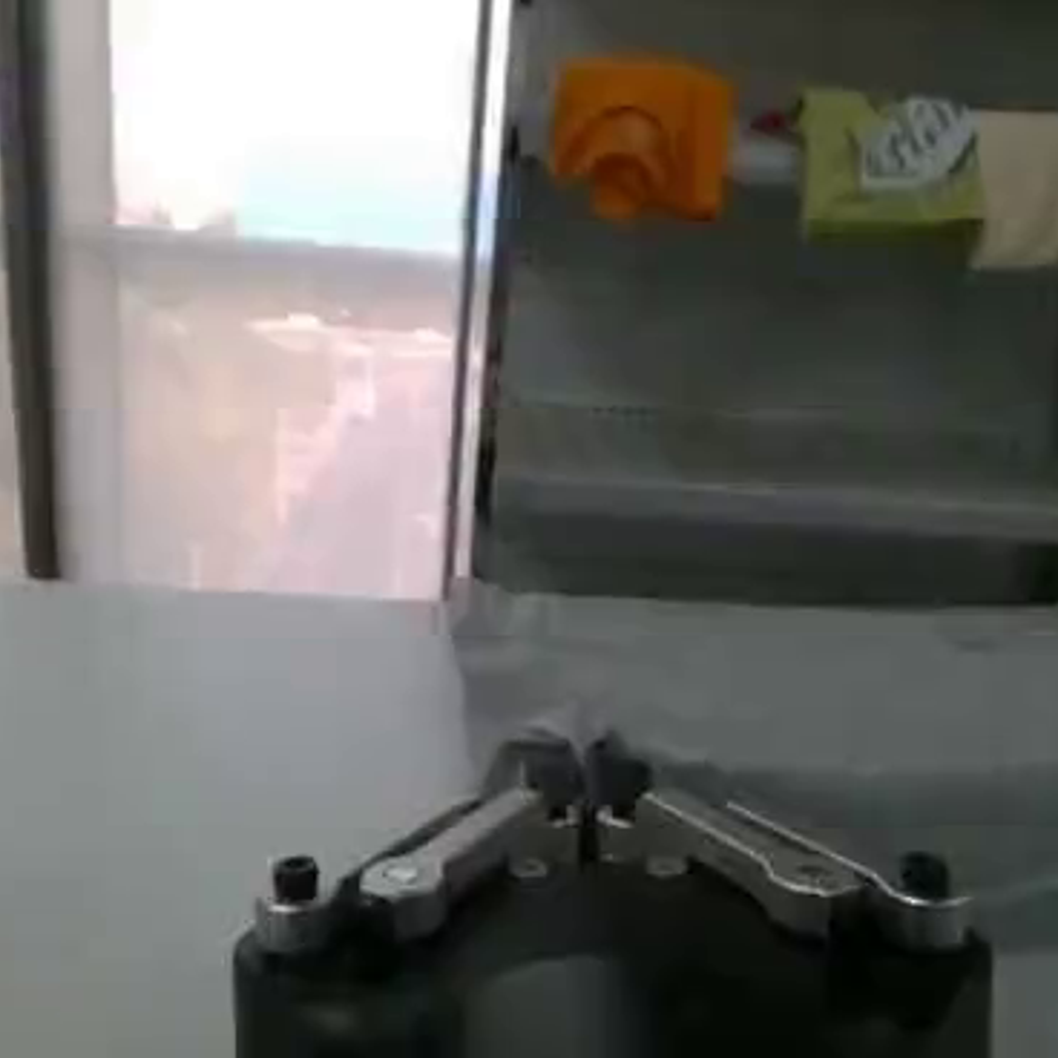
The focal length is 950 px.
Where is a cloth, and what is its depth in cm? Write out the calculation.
Pixel: (639, 107)
Edges: (554, 134), (729, 146)
Span in pixels = sqrt((729 - 554)^2 + (146 - 134)^2) = 175 px
True span ≈ 17.7 cm
Depth = focal length * true span / span in pixels = 950 * 17.7 / 175 = 96.1 cm
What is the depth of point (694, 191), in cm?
94.5
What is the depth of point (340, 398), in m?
1.567
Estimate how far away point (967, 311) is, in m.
1.403
